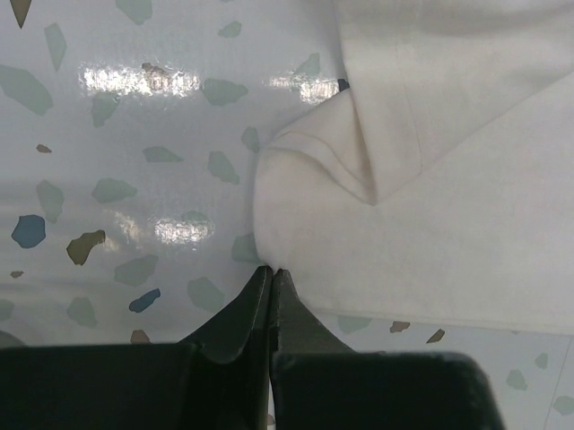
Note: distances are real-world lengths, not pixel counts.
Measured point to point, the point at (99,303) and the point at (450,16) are 0.184m apart.
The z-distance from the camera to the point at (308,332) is 0.080m.
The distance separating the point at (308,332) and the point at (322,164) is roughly 0.076m.
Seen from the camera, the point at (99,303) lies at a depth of 0.152m.
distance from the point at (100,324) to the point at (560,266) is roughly 0.215m
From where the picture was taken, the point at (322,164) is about 0.139m away.
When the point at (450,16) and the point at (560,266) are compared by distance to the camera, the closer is the point at (450,16).
